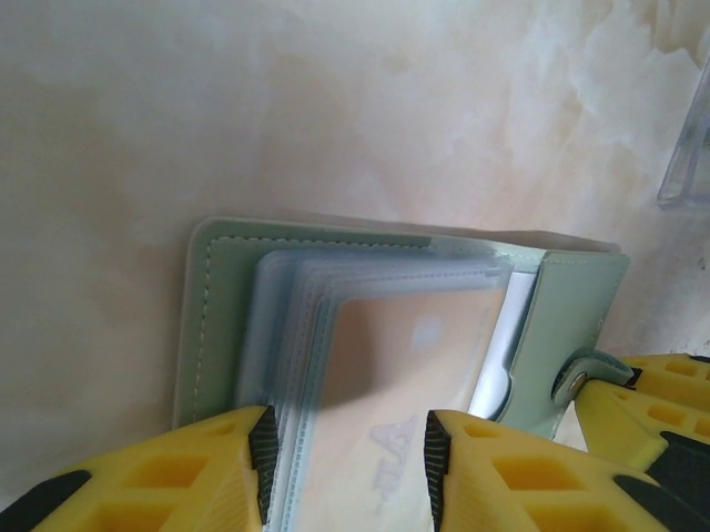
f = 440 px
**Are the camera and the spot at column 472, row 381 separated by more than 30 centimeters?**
nope

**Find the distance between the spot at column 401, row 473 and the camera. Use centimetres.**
approx. 13.4 centimeters

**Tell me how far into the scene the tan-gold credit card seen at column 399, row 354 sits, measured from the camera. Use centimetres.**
approx. 11.1 centimeters

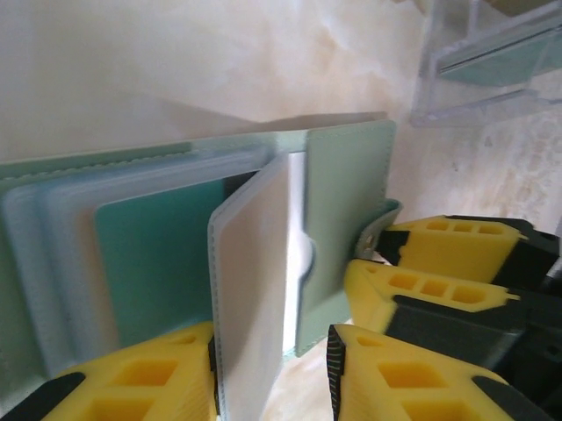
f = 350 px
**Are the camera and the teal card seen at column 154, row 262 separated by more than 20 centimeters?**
nope

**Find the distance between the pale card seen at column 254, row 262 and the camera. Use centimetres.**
approx. 9.7 centimeters

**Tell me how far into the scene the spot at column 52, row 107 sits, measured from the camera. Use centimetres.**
approx. 7.7 centimeters

